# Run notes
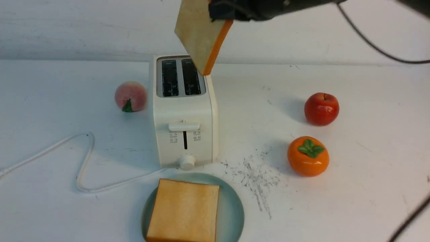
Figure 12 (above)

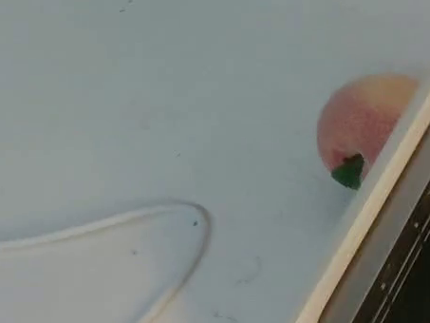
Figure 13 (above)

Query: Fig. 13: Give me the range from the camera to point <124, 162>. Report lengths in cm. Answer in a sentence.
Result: The camera is 63.0 cm from point <124, 162>.
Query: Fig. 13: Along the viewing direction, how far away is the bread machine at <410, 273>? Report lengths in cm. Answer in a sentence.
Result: It's 33.2 cm away.
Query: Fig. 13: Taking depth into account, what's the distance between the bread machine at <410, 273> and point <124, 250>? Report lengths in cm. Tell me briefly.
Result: Close to 28.8 cm.
